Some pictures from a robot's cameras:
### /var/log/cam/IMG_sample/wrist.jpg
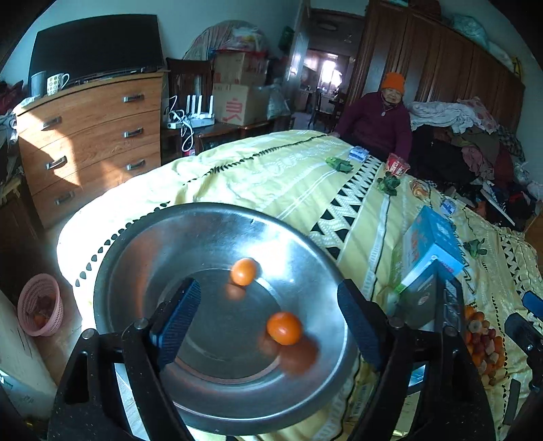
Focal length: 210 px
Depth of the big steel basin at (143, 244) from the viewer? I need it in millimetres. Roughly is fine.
214 millimeters
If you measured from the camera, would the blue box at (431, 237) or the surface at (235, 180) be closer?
the blue box at (431, 237)
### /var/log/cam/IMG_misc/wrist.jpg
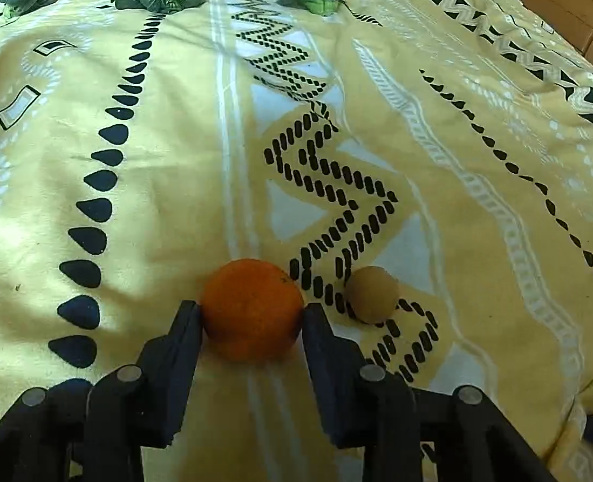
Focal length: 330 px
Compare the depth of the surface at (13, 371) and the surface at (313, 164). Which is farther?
the surface at (313, 164)
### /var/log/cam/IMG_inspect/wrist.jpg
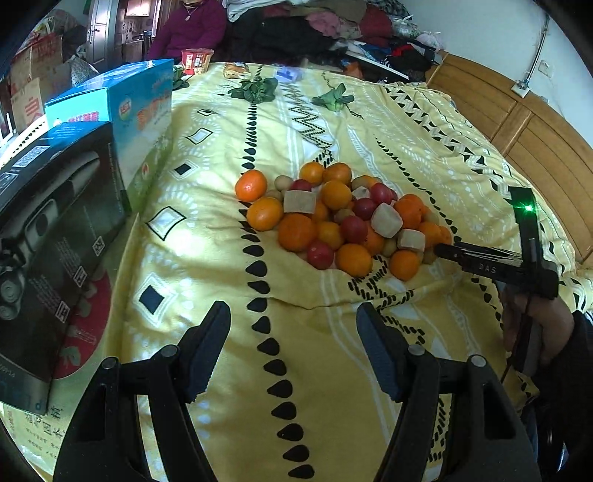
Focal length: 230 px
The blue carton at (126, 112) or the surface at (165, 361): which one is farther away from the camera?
the blue carton at (126, 112)
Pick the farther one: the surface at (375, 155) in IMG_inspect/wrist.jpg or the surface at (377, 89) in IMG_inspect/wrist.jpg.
the surface at (377, 89) in IMG_inspect/wrist.jpg
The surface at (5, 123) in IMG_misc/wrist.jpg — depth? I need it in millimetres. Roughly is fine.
150 millimeters
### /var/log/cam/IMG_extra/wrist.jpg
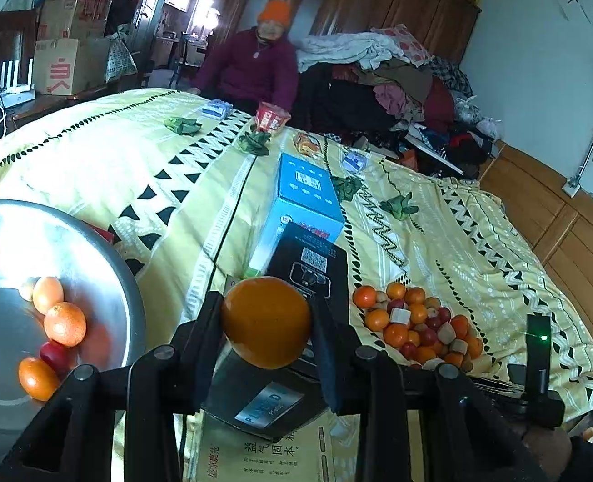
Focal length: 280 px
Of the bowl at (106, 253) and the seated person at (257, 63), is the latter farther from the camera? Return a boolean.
true
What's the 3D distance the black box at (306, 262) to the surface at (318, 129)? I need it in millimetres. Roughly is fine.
1450 millimeters
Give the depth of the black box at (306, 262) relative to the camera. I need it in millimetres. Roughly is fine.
244 millimeters
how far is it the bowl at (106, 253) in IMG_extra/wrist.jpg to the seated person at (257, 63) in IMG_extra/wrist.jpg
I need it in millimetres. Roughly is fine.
1475 millimeters
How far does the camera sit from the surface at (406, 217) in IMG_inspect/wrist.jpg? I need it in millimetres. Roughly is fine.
240 millimeters
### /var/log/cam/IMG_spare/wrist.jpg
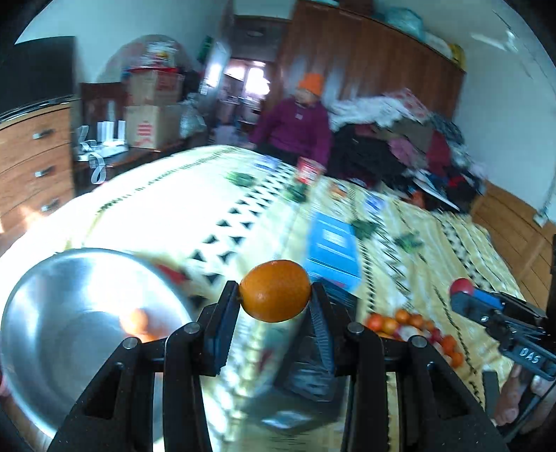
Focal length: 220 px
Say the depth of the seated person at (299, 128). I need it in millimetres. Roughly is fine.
1460 millimeters
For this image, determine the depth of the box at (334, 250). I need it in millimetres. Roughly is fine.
328 millimeters
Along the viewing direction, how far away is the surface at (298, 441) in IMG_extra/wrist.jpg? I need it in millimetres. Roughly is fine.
192 millimeters
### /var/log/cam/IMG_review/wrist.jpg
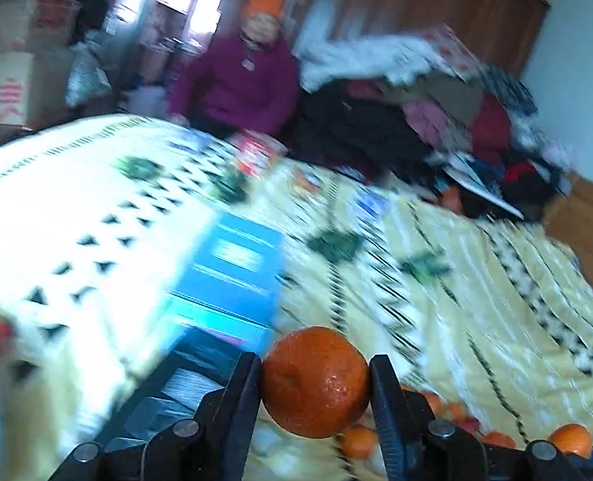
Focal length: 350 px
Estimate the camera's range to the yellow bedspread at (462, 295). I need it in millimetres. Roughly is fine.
788 millimeters
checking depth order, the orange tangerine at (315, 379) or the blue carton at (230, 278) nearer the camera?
the orange tangerine
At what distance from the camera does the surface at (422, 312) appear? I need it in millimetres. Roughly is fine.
653 millimeters
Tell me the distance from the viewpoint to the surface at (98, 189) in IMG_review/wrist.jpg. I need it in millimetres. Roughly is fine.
609 millimeters
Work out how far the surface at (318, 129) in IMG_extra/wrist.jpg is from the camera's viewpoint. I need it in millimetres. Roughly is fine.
1526 millimeters
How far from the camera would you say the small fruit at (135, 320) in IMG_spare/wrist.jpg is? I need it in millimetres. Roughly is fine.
235 millimeters
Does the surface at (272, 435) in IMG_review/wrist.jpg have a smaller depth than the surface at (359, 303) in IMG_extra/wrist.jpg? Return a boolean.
true
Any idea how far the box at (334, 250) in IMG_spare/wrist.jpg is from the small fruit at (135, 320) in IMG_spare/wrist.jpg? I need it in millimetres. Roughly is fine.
318 millimeters
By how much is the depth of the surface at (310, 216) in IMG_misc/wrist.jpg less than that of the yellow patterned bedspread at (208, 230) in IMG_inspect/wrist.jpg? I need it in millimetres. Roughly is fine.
33 millimeters
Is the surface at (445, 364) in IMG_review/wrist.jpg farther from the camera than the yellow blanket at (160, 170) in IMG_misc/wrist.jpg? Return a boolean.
true
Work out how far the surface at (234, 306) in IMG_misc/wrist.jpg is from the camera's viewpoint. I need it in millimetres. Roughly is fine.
109 millimeters
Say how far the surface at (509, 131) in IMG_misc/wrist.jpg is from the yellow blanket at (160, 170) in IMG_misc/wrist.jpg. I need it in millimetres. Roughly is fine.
346 millimeters
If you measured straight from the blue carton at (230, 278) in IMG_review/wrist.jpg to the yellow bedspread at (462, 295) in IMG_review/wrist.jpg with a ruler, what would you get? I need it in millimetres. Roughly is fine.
694 millimeters
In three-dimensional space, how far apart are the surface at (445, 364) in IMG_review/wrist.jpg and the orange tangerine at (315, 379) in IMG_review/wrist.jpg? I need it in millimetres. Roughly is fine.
526 millimeters
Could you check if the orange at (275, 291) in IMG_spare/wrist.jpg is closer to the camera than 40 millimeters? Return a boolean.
false
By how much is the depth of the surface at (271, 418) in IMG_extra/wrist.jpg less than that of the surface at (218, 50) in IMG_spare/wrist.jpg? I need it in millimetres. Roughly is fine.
1556 millimeters
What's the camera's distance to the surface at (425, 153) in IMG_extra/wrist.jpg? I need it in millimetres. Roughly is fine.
1492 millimeters
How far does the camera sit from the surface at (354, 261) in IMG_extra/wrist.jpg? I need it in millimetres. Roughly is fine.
533 millimeters
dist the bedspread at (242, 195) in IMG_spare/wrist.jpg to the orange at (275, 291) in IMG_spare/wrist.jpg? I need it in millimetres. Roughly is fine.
651 millimeters
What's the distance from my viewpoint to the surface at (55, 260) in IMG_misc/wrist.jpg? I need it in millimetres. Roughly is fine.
110 millimeters
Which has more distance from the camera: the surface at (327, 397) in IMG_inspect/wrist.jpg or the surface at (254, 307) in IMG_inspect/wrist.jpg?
the surface at (254, 307) in IMG_inspect/wrist.jpg
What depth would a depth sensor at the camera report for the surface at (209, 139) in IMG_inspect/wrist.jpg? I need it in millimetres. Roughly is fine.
313 millimeters
